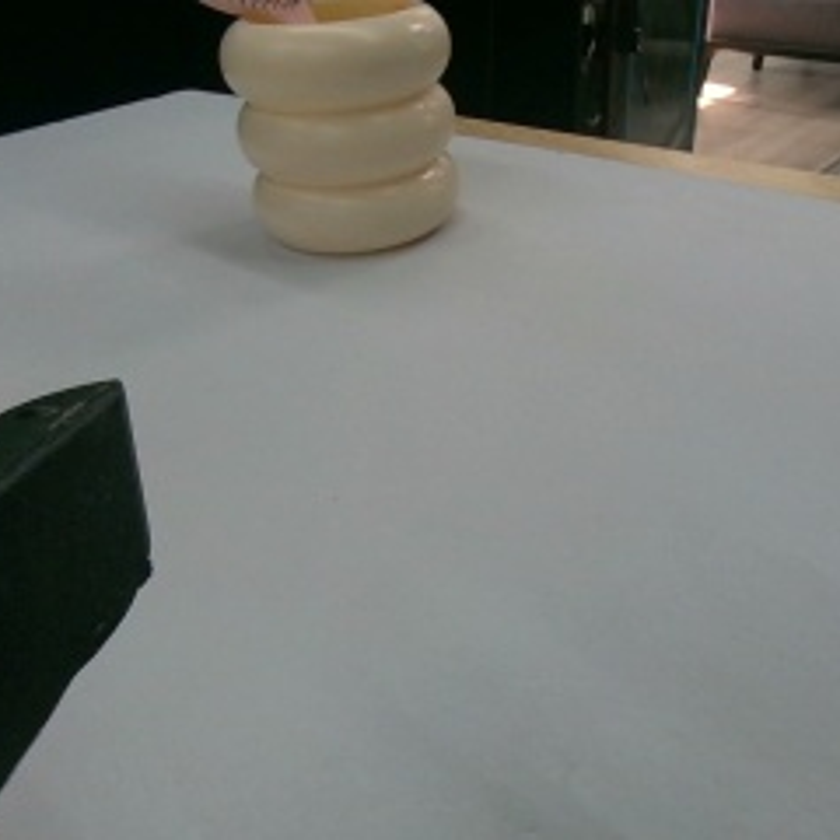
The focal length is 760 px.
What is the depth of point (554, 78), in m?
1.523
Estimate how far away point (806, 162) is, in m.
2.605
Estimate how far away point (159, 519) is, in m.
0.217
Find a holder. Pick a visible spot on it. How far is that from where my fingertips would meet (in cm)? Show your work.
Where the fingertips would meet: at (524, 464), depth: about 11.2 cm
Holder: at (348, 134), depth: about 32.5 cm
Ahead = object depth - fingertip depth = 32.5 - 11.2 = 21.3 cm
Right of the fingertips: about -5.8 cm
Down from the fingertips: about -12.8 cm
Straight-line distance = sqrt(ahead^2 + right^2 + down^2) = sqrt(21.3^2 + (-5.8)^2 + (-12.8)^2) = 25.5 cm
